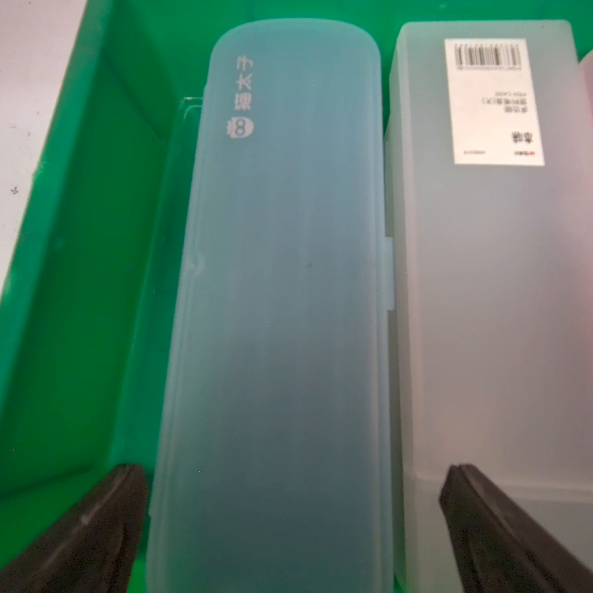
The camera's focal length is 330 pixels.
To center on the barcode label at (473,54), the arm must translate right.
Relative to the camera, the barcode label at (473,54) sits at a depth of 13.6 centimetres.
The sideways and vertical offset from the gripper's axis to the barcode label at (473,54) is 6.7 centimetres to the right and 11.0 centimetres up.
